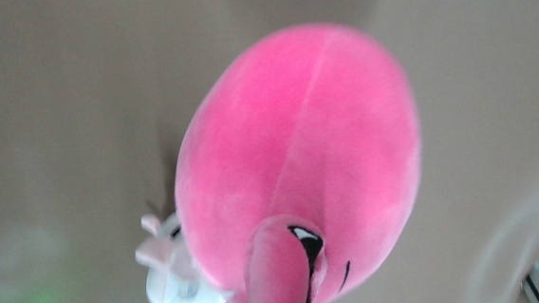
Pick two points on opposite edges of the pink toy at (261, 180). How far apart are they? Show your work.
Physical span ≈ 15.6 cm
Endpoints: (188, 128), (379, 264)
Apparent span = sqrt((379 - 188)^2 + (264 - 128)^2) = 234 px
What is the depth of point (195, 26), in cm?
41.8
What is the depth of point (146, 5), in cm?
41.0
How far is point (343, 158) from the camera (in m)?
0.227
